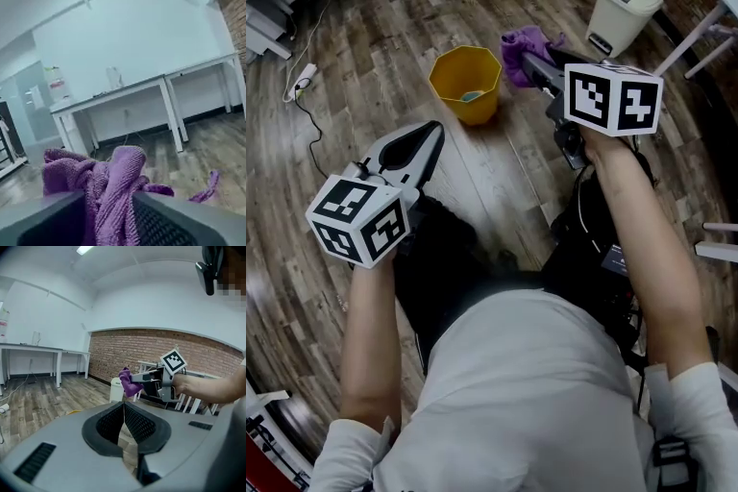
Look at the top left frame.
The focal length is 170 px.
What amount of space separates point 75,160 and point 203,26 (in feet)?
7.696

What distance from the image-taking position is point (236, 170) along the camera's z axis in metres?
1.010

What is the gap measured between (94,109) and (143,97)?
28.30 inches

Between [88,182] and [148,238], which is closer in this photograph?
[148,238]

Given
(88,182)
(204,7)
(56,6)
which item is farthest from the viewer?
(56,6)

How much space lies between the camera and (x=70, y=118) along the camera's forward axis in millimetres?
2136

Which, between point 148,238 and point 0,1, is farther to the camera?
point 0,1

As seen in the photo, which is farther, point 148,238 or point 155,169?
point 155,169

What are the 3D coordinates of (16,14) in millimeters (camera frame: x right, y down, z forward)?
(-1773, -1802, 2142)

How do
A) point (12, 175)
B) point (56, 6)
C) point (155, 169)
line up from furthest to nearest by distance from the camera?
point (12, 175)
point (56, 6)
point (155, 169)

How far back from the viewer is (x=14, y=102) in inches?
116.86

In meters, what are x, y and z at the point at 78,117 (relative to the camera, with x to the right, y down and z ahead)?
(-0.611, -0.073, 2.263)

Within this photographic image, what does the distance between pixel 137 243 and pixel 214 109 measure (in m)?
2.375

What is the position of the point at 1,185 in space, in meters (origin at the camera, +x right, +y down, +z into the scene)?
(-1.802, 0.979, 2.083)

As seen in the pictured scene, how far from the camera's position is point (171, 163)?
1.427m

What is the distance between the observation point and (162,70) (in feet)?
6.685

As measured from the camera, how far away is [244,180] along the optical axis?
2.932ft

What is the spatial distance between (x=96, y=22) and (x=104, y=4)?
273mm

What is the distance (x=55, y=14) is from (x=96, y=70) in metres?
1.105

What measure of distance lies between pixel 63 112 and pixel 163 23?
5.393 ft

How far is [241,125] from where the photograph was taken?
160.2 cm

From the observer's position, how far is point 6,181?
7.279ft

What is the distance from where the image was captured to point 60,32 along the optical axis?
6.963 ft
